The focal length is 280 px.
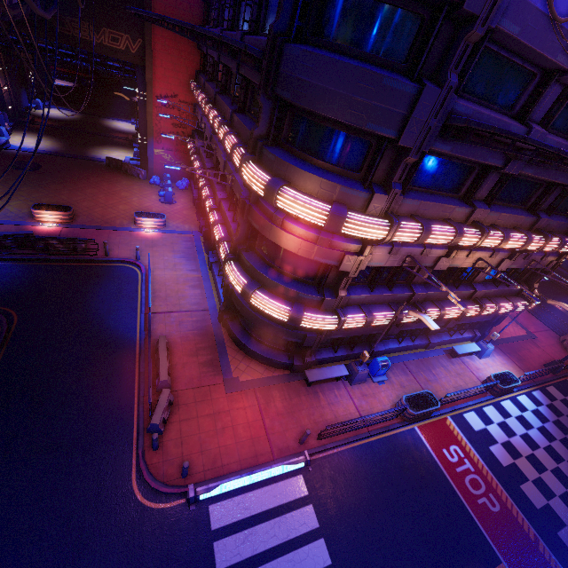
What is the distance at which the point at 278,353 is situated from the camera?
15078mm

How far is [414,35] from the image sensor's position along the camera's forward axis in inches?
297

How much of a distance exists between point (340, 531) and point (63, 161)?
3533cm

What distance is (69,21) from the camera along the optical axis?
21.6m

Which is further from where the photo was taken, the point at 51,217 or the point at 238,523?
the point at 51,217

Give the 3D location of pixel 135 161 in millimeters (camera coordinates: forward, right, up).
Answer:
(31078, -16267, 13451)

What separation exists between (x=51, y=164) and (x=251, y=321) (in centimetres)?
2628

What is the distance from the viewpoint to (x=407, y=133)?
8219 millimetres

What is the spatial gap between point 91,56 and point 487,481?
42475 millimetres

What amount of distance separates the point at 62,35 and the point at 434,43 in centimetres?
2863

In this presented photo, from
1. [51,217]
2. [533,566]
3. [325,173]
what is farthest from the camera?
[51,217]

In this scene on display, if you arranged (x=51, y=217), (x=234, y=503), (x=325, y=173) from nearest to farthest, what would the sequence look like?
(x=325, y=173) < (x=234, y=503) < (x=51, y=217)

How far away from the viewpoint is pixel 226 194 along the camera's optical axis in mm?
17266

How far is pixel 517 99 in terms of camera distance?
32.1 feet

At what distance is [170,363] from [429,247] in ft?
43.1

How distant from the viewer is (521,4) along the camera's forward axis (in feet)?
23.5

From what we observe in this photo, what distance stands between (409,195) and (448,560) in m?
13.8

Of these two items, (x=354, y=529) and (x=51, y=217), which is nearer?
(x=354, y=529)

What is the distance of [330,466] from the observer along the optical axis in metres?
12.3

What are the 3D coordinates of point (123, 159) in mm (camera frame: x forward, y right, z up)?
(31125, -17556, 13666)

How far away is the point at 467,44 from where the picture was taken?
23.9 feet

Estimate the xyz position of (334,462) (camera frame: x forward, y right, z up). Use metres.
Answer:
(12.46, 2.20, -7.85)

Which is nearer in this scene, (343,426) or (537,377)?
(343,426)
